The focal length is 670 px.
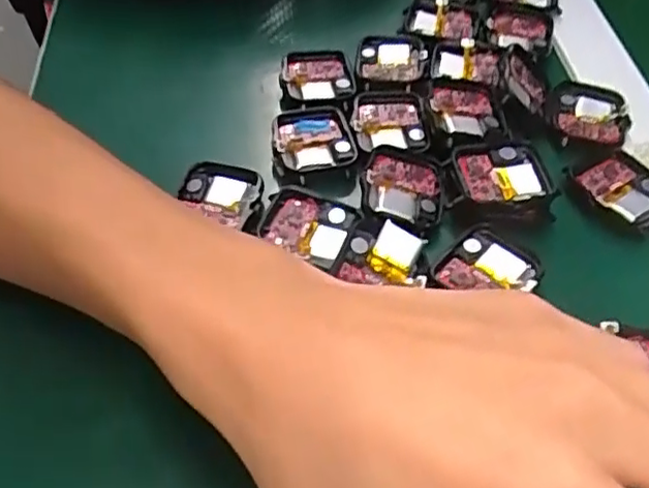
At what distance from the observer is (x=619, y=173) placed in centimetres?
31.5

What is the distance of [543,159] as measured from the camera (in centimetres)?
30.7

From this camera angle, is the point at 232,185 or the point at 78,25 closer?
the point at 232,185

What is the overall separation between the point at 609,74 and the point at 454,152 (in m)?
0.13

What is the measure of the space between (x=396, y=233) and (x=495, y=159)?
6.5 cm

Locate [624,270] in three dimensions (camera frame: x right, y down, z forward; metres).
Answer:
(0.128, 0.011, 0.283)

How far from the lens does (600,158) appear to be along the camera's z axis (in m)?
0.32

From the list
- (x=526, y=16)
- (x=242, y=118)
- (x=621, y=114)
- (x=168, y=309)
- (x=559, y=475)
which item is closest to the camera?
(x=559, y=475)

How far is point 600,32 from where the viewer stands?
15.63 inches

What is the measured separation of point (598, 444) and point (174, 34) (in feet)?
1.31

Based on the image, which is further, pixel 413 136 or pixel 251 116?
pixel 251 116

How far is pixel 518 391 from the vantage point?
158mm

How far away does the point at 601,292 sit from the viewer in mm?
274

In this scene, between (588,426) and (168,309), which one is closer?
(588,426)

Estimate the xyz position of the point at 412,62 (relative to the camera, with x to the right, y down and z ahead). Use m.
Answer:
(0.047, -0.097, 0.358)

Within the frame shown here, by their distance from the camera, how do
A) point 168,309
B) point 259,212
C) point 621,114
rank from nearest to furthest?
1. point 168,309
2. point 259,212
3. point 621,114

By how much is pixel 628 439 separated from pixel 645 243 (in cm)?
16.8

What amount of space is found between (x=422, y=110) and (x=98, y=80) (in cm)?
34.9

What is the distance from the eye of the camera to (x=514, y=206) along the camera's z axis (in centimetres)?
28.9

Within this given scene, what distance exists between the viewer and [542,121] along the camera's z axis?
13.15 inches

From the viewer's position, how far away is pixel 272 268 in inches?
7.91

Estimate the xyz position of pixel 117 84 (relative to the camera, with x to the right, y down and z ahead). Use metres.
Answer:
(-0.181, -0.139, 0.582)

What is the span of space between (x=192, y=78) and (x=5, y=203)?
0.37m
